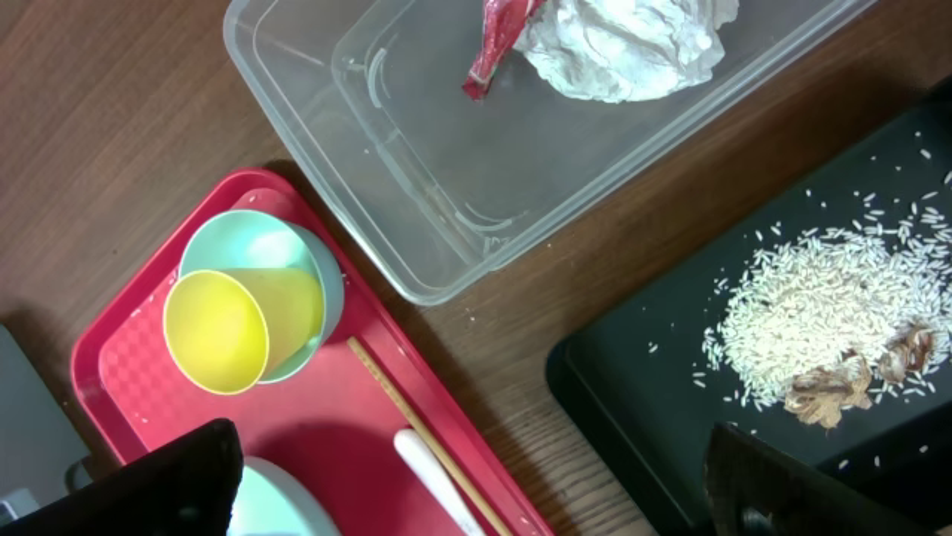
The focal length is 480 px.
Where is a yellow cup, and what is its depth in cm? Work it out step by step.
Location: (243, 314)
Endpoints: (243, 270), (243, 390)
Size in pixels = 390 − 270 = 120 px
Actual size ≈ 7.1 cm
Depth = focal length × actual size / size in pixels = 480 × 7.1 / 120 = 28.4 cm
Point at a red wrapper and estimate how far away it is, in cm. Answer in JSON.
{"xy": [497, 30], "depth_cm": 28.4}
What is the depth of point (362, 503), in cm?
38.0
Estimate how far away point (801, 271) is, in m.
0.28
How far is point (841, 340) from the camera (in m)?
0.28
